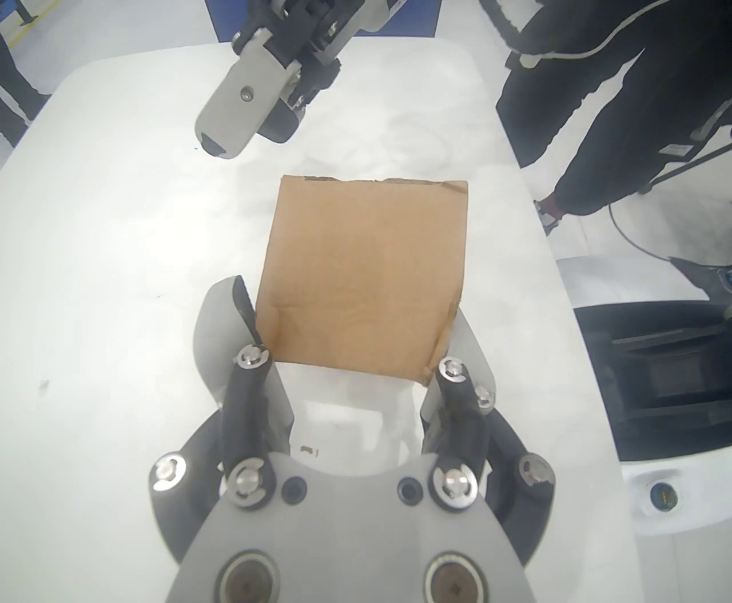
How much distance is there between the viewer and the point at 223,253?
0.23 meters

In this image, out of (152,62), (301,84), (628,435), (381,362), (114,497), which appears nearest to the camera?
(381,362)

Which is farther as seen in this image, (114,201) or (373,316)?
(114,201)

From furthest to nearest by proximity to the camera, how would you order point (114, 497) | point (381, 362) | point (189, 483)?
point (114, 497), point (381, 362), point (189, 483)

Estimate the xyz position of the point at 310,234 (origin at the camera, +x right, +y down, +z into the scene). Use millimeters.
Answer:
(-18, -27, 112)

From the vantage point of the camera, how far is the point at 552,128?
70.0cm

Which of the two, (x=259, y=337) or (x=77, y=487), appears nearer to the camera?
(x=259, y=337)

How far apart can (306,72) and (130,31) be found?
2.87 m

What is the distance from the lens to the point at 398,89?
1.049ft

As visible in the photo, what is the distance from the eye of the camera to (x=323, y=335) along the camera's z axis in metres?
0.10

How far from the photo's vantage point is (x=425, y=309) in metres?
0.10

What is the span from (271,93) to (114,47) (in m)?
2.72

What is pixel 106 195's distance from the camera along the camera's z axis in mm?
258

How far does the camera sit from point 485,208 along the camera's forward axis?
25.2cm

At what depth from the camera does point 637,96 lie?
1.596 feet

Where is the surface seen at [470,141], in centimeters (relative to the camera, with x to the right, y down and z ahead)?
(12.3, -17.1, 28.7)

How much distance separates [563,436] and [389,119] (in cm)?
33.5

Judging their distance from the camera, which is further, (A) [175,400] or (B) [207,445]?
(A) [175,400]

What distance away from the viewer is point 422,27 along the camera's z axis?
1.488 feet

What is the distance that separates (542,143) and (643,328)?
55.5 centimetres

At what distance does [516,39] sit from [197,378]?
10.41 inches

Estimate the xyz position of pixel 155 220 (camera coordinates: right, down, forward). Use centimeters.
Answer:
(-18.5, -7.6, 24.6)

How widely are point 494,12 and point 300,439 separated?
0.799 ft
